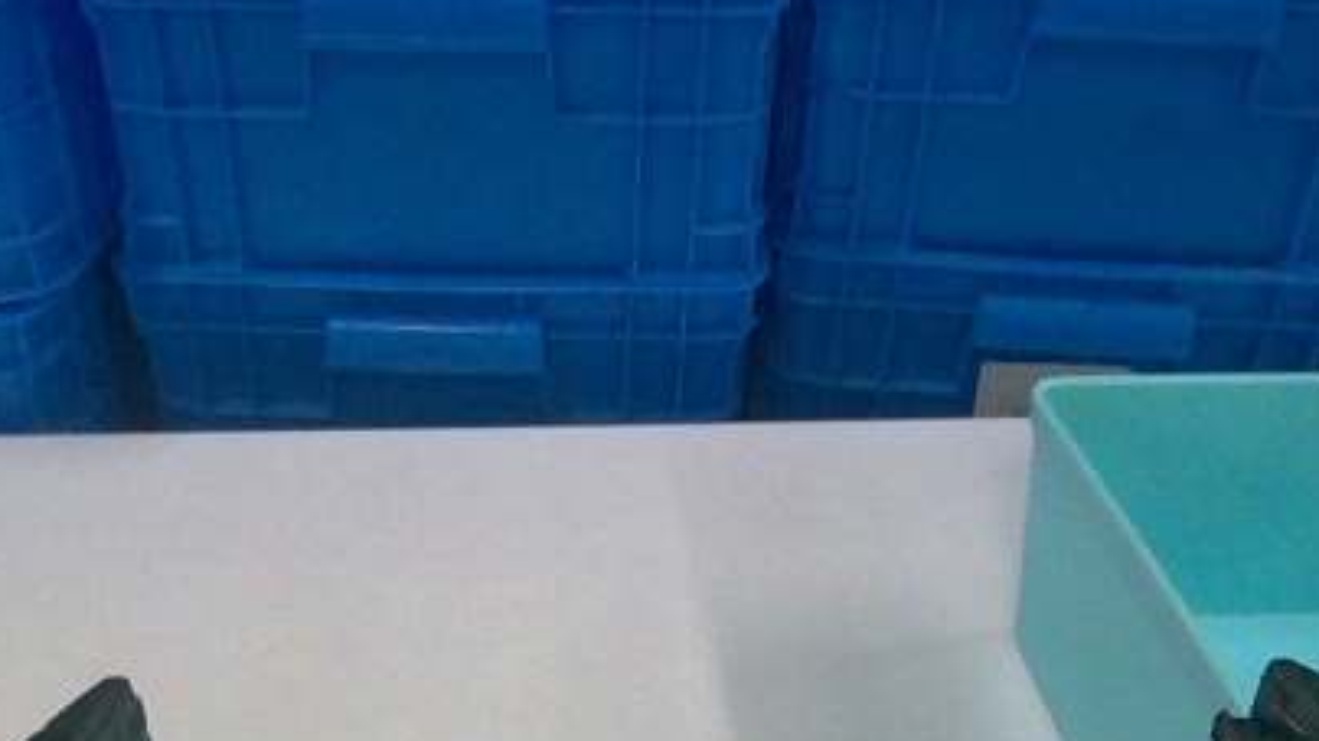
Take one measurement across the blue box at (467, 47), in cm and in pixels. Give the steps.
Physical size ≈ 28.6 cm
Endpoints: (102, 47), (772, 47)
Size in pixels = 772 − 102 = 670 px
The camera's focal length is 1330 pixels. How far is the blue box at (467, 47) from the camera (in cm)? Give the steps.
Depth = focal length × physical size ÷ size in pixels = 1330 × 28.6 ÷ 670 = 56.8 cm
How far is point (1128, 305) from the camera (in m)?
0.645
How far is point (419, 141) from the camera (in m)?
0.585
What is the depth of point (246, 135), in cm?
58.5
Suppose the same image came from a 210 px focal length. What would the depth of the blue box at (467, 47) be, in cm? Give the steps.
Depth = focal length × physical size ÷ size in pixels = 210 × 28.6 ÷ 670 = 9.0 cm
